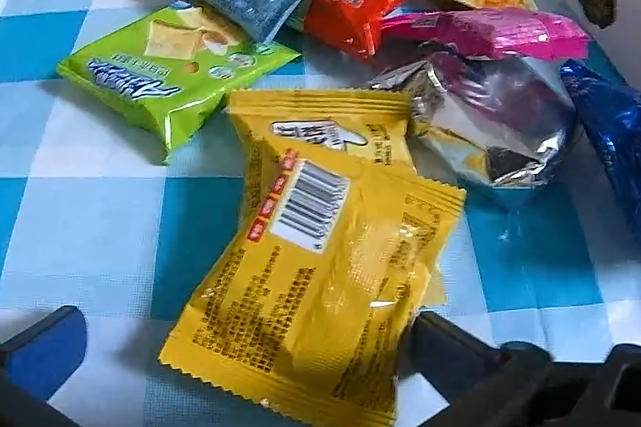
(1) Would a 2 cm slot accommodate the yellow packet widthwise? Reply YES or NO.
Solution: NO
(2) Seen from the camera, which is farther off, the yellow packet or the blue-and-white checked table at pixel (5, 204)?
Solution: Out of the yellow packet and the blue-and-white checked table, the one further from the camera is the blue-and-white checked table.
